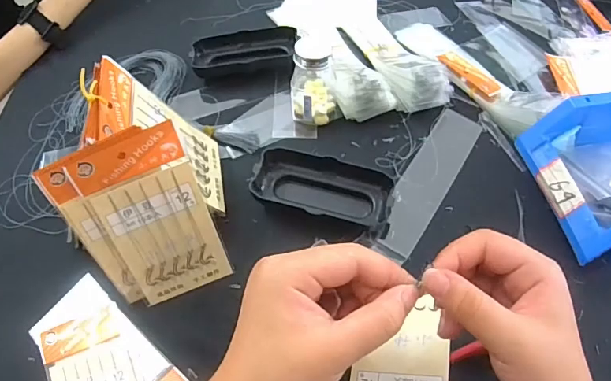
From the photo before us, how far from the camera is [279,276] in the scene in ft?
0.80

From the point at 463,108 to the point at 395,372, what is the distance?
0.883 ft

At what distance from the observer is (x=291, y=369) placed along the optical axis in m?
0.23

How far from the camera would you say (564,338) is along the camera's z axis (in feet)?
0.76

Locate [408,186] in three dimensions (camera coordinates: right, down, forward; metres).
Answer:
(0.088, -0.005, 0.410)

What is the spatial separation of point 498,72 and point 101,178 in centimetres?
41.0

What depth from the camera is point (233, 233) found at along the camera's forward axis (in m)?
0.39

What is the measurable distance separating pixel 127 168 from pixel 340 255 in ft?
0.46

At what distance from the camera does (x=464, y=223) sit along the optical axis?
15.38 inches

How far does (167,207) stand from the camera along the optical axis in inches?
12.43

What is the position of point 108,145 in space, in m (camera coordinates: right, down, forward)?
(-0.114, -0.030, 0.270)

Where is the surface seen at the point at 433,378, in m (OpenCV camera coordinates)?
(0.091, 0.126, 0.309)

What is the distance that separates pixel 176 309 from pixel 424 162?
0.802 ft

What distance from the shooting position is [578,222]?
0.35 meters

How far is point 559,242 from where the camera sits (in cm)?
37.8

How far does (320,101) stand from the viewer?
1.442 ft
